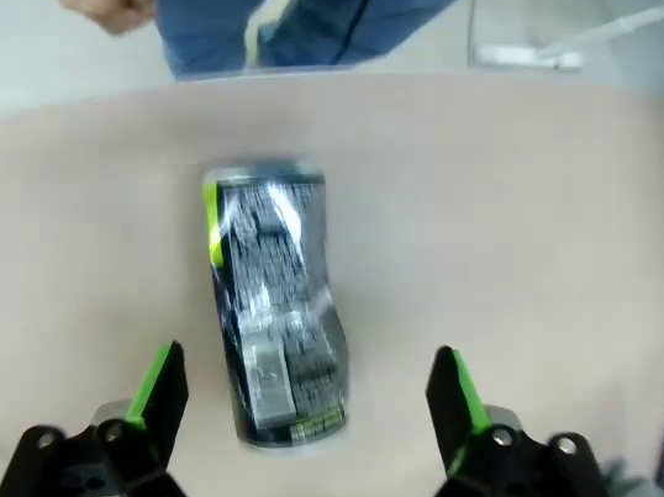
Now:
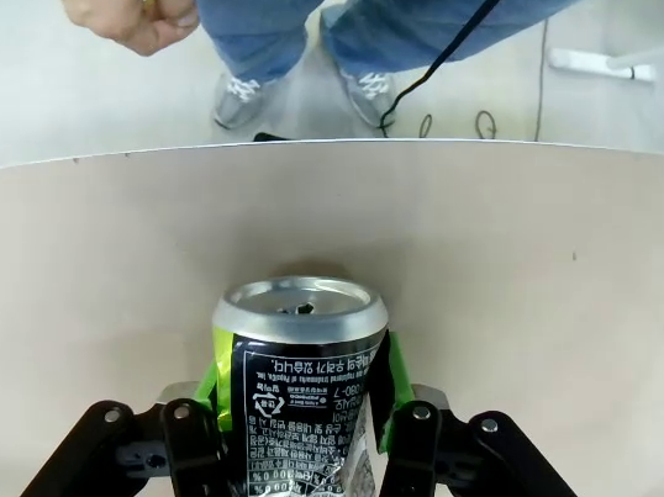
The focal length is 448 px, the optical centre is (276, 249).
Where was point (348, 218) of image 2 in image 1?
[295, 126]
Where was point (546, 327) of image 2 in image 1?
[461, 207]
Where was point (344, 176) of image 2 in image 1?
[290, 97]
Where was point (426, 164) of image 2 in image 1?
[347, 87]
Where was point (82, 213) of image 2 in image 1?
[99, 135]
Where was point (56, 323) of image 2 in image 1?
[76, 224]
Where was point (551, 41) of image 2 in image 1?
[476, 39]
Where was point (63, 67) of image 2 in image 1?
[19, 95]
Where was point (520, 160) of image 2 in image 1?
[417, 82]
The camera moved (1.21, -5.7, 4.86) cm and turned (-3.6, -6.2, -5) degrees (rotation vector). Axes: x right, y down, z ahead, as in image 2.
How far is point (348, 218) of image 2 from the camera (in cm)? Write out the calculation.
Same point in image 1: (295, 126)
Lens distortion: small
With the camera's turn undone = (295, 126) rotated by (3.6, 6.2, 5) degrees = (357, 98)
Shift in y = 98 - 218 = -120 px
Pixels from centre = 98 - 249 = -151 px
Depth = (focal length * move down - pixels from centre * move ahead) / shift = (448 * (-5.7) - (-151) * 4.86) / (-120) = (-2553.6 - (-733.86)) / (-120) = -1819.74 / (-120) = 15.2 cm
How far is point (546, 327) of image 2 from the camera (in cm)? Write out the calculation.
Same point in image 1: (461, 207)
Lens distortion: too large to triangulate
Depth: about 15.6 cm
